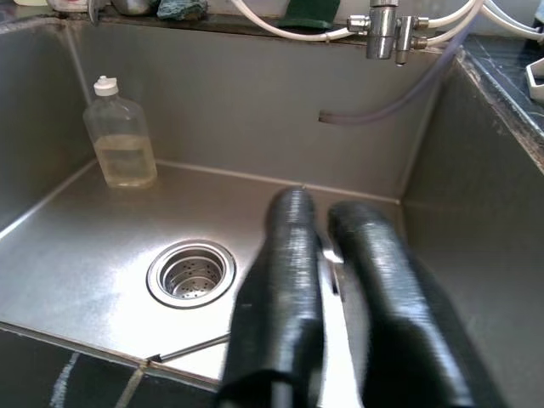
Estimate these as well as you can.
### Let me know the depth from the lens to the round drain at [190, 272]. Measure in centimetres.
Roughly 43.3 centimetres from the viewpoint.

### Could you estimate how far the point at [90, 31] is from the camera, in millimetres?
It's about 478 millimetres away.

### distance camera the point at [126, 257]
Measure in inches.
Close to 17.2 inches.

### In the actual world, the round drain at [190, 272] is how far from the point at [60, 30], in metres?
Approximately 0.387 metres.

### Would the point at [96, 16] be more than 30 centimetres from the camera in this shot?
yes

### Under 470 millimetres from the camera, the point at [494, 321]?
yes

